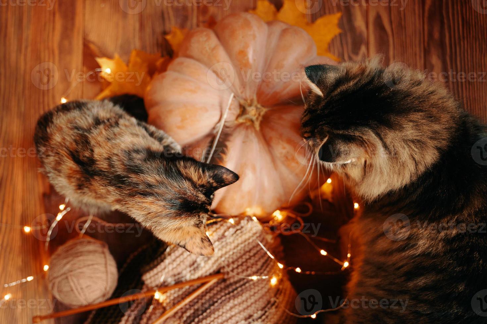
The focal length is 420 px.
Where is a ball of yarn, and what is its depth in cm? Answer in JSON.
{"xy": [82, 272], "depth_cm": 57.6}
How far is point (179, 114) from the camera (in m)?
0.584
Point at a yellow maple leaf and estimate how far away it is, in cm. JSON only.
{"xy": [130, 73], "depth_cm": 70.5}
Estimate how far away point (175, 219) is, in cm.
51.9
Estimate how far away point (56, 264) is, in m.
0.592
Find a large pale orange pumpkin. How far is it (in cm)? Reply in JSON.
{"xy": [249, 110], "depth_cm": 58.1}
